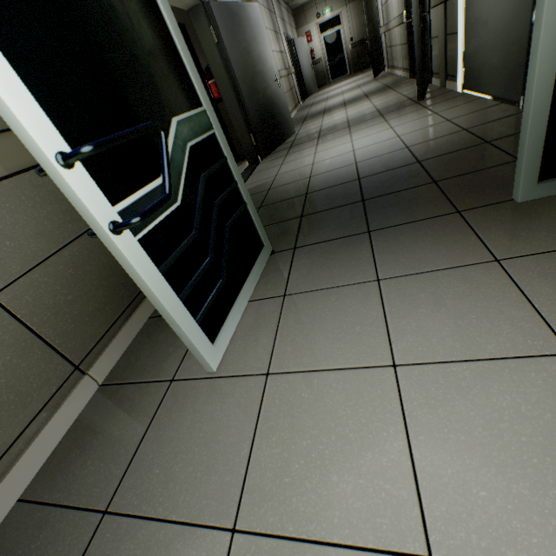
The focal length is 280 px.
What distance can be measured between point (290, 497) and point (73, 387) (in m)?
1.22

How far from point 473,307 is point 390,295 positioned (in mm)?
313

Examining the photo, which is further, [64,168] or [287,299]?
[287,299]

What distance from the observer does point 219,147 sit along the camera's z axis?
1.56 meters

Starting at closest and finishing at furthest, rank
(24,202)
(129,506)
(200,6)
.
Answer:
1. (129,506)
2. (24,202)
3. (200,6)

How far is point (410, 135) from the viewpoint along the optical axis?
305 centimetres

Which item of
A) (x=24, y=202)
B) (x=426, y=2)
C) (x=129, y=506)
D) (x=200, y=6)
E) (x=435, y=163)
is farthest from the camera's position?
(x=426, y=2)

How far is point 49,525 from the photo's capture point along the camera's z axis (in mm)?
980

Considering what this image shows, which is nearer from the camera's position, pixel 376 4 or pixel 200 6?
pixel 200 6

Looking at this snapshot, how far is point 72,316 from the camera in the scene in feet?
4.74

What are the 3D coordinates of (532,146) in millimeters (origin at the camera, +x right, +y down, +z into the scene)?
(1217, -628, 1327)

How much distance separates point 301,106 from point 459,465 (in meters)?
11.4

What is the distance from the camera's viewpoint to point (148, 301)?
6.27ft

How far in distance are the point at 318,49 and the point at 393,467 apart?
17.4 m

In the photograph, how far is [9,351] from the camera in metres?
1.18

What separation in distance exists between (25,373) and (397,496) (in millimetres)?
1509

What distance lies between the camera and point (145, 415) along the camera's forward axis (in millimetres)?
1222

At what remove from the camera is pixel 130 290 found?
181cm

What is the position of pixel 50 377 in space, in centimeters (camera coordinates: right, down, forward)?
(-107, 47, 131)

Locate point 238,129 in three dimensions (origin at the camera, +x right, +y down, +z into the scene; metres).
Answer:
(-0.63, -2.37, 4.42)

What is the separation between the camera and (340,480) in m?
0.79

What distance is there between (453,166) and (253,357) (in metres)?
2.04

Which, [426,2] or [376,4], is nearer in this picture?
[426,2]
